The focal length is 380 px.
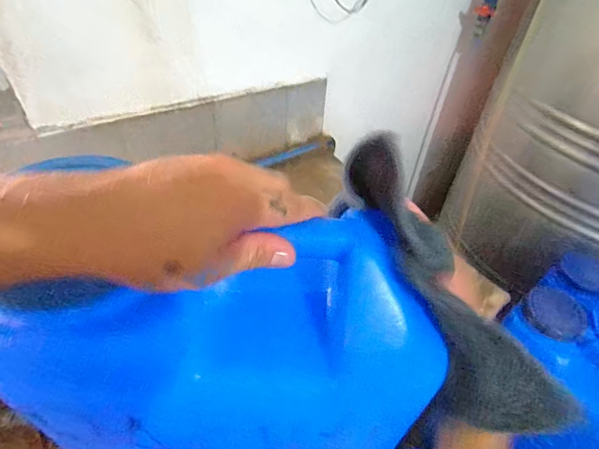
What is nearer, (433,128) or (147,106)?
(147,106)

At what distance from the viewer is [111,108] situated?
0.761 m

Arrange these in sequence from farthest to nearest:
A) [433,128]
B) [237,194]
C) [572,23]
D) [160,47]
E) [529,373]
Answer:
[433,128] → [572,23] → [160,47] → [529,373] → [237,194]

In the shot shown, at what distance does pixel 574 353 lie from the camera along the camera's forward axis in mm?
741

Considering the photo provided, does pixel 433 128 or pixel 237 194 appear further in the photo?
pixel 433 128

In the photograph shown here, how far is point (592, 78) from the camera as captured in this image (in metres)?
0.885

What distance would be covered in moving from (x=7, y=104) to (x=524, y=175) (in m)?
1.188

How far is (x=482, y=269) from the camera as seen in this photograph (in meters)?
1.238

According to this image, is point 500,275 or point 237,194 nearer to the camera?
point 237,194

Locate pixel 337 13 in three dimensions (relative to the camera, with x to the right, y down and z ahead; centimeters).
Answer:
(9.0, -49.9, 90.5)

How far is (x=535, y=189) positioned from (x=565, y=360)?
1.579 ft

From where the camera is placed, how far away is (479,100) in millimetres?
1370

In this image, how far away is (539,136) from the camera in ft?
3.206

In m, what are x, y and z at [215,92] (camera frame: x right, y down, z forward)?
(-0.186, -0.292, 0.858)

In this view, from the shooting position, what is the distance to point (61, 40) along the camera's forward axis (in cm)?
65.4

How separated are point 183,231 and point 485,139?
113.0 cm

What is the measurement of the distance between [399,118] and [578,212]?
691 mm

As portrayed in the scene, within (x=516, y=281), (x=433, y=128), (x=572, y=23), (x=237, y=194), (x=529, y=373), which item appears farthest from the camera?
(x=433, y=128)

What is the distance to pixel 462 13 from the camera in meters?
1.166

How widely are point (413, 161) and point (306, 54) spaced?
0.783 metres

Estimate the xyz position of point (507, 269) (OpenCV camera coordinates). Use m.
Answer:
(0.646, 0.140, 1.152)

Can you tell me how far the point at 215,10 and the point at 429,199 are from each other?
117.6 cm

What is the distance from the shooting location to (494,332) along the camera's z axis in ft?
0.768
